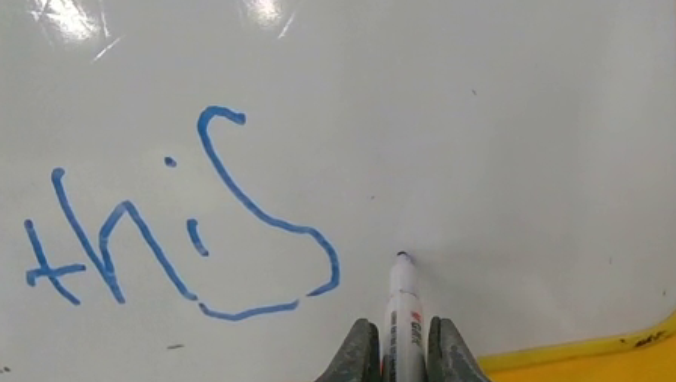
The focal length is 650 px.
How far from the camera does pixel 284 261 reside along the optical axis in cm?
20.5

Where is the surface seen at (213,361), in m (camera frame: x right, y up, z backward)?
(-0.041, -0.057, -0.223)

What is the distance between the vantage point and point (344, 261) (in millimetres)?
202

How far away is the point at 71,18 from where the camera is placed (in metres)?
0.19

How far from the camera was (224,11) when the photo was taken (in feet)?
0.59

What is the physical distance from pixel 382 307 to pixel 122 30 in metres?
0.11

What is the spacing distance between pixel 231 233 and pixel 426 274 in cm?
6.1

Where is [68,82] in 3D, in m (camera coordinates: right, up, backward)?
(-0.074, 0.030, -0.196)

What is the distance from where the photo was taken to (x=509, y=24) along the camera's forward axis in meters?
0.17

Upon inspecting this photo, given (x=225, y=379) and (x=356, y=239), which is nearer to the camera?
(x=356, y=239)

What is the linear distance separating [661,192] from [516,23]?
6.4 cm

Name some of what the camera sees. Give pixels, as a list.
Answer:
- white marker (400, 292)

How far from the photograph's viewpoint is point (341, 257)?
0.20 m

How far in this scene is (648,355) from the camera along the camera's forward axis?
0.19 meters

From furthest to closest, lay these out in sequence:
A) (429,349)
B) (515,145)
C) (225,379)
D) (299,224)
1. (225,379)
2. (299,224)
3. (515,145)
4. (429,349)

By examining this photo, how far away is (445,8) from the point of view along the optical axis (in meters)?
0.17

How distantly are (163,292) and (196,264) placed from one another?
0.02 meters

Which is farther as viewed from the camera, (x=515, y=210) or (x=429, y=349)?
(x=515, y=210)
